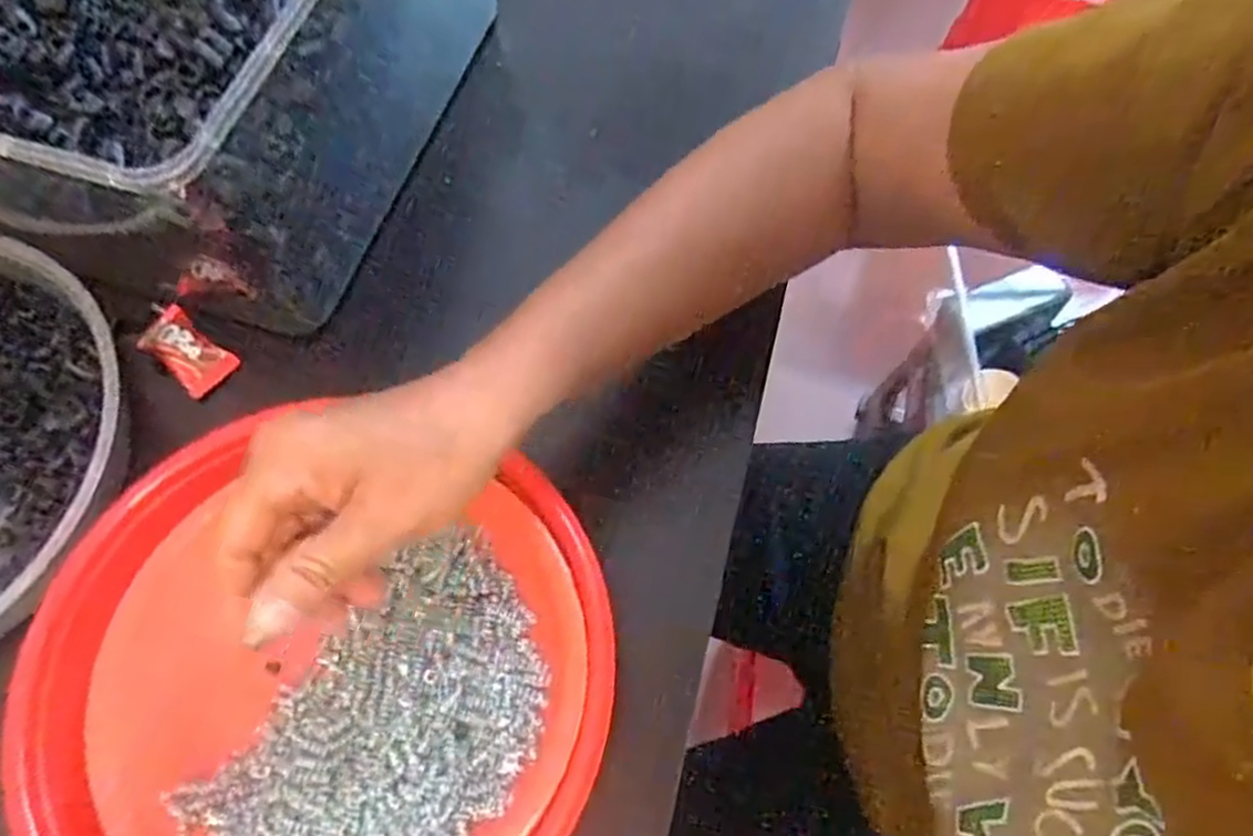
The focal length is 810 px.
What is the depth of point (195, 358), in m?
0.40
